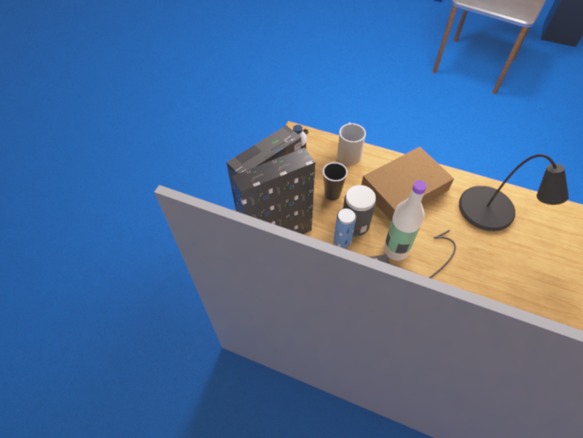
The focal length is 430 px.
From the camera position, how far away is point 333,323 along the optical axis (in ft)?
3.590

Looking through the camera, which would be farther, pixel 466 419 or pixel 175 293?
pixel 175 293

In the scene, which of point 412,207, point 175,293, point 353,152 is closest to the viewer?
point 412,207

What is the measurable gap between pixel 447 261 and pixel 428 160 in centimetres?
34.5

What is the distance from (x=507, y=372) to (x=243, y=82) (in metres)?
2.246

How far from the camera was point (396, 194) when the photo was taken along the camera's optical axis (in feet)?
4.343

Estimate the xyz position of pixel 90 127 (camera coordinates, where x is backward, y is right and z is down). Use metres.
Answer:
(-2.482, -1.151, -0.522)

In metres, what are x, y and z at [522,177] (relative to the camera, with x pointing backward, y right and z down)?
(-2.246, 1.196, -0.213)

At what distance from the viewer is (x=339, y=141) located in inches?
56.13

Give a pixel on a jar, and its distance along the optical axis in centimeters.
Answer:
(361,207), 119.6 centimeters

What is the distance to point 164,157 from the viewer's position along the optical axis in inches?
92.41

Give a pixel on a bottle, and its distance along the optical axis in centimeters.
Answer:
[405,224], 111.5 centimeters

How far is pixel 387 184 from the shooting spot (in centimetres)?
134.6

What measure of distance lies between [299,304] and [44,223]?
1600 mm

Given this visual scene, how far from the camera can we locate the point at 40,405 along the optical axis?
5.389 ft

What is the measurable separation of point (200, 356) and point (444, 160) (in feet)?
5.154

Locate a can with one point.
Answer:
[344, 228]

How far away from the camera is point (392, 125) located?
2470mm

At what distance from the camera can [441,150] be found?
2.357m

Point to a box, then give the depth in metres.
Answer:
(402, 179), 1.357 metres

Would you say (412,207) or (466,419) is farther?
(466,419)
